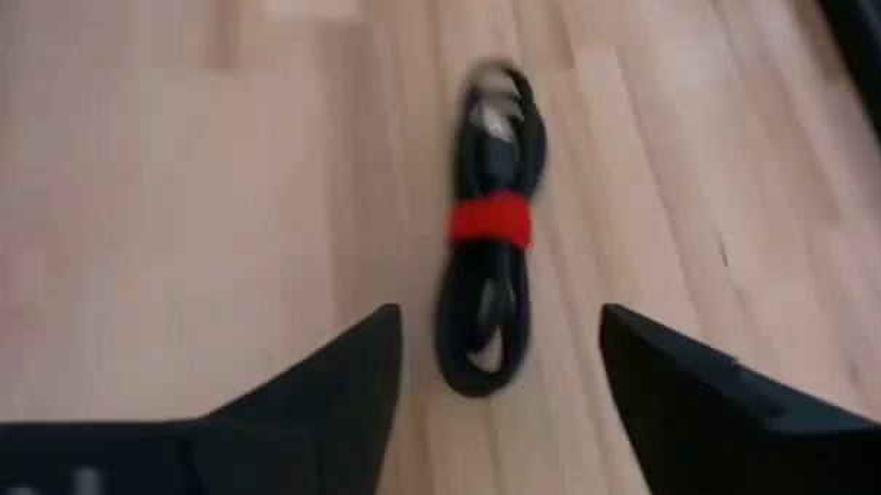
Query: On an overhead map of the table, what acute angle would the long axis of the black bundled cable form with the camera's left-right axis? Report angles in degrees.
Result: 80
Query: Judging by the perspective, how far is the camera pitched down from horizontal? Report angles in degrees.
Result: 73
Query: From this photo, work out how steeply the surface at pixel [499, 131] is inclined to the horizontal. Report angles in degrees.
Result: 25
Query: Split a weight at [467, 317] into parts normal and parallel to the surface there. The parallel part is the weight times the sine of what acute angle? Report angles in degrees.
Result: 10
